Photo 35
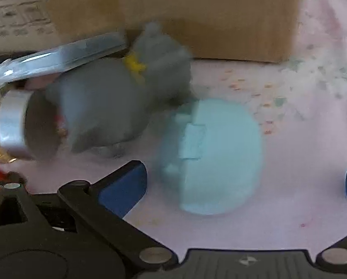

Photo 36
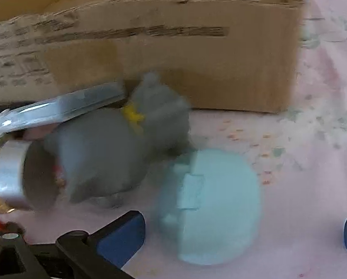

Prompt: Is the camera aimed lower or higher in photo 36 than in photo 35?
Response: higher

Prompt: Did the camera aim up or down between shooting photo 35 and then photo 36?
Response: up

